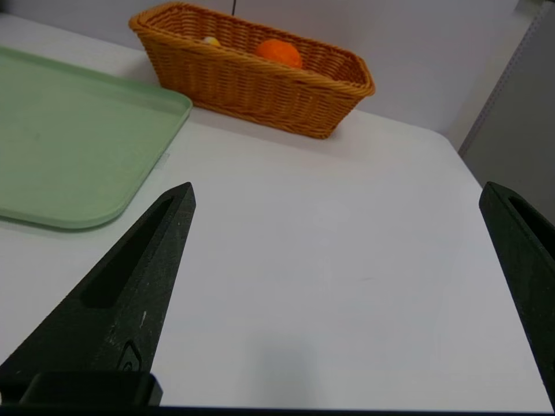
Query: Give the depth of the spot at pixel column 215, row 301 relative to the camera. Use cm.
Result: 24.7 cm
Query: What's the distance from my viewpoint to the spot at pixel column 391, row 97 (cm)?
Result: 62.2 cm
Query: What is the distance between the camera and the spot at pixel column 428, row 56 (cm)?
Result: 57.9 cm
Query: From this vantage point, how far off is the spot at pixel column 272, row 255 (cm)?
Result: 29.4 cm
Query: Of the spot at pixel column 217, row 281 and the spot at pixel column 86, row 154, which one is farther from the camera?
Result: the spot at pixel column 86, row 154
